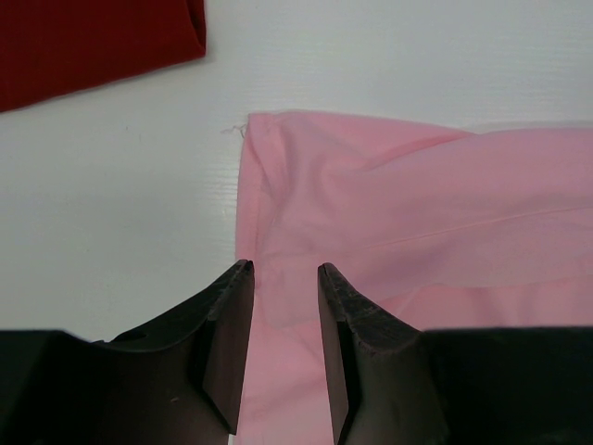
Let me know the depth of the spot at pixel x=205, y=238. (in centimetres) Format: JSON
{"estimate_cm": 27.7}
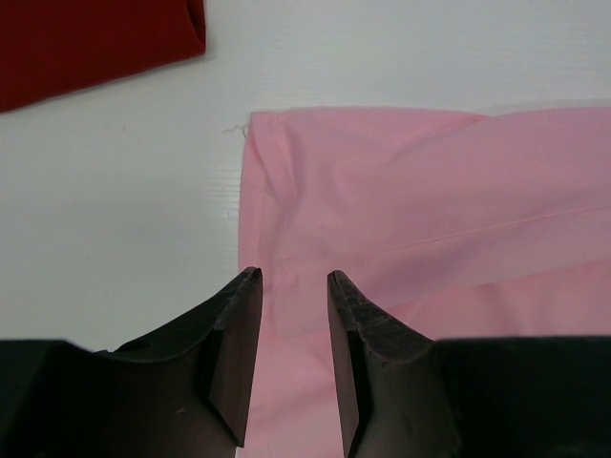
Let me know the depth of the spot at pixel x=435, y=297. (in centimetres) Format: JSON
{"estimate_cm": 25.4}
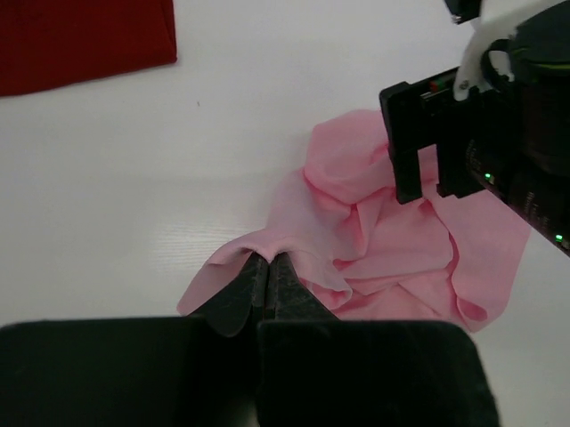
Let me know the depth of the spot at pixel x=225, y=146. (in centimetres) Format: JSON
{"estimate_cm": 42.6}
